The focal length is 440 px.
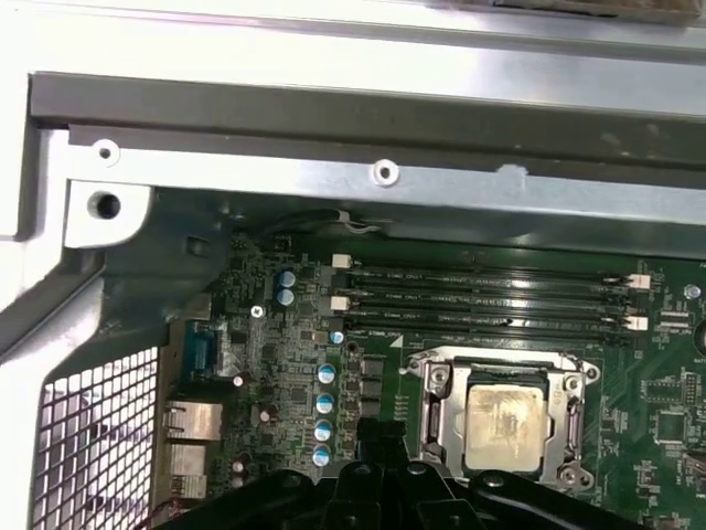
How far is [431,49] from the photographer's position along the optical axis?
0.255m

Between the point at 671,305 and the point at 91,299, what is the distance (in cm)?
26.4

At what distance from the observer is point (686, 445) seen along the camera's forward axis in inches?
9.01

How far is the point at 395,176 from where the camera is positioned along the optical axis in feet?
0.256

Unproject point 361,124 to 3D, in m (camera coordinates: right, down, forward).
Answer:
(0.002, -0.026, 0.077)

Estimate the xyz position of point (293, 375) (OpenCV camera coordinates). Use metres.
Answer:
(-0.029, 0.054, 0.224)

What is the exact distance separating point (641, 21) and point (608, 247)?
14.9 centimetres

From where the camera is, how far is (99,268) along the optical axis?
92 mm

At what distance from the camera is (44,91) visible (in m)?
0.076

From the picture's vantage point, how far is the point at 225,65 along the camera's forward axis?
0.251m

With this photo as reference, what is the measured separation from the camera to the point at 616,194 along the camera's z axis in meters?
0.079

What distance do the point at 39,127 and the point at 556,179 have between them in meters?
0.094

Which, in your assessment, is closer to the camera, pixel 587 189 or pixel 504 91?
pixel 587 189

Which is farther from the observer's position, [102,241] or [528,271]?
[528,271]

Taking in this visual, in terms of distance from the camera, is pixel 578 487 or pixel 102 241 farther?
pixel 578 487

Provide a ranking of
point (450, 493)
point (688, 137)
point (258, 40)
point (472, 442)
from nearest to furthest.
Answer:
point (688, 137), point (450, 493), point (472, 442), point (258, 40)

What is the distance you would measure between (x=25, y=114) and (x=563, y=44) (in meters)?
0.280

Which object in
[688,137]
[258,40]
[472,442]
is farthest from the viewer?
[258,40]

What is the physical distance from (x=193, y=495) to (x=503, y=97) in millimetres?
270

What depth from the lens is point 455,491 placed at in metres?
0.108

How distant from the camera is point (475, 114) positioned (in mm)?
77

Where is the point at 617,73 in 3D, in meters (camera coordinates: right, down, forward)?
(0.159, -0.117, 0.258)
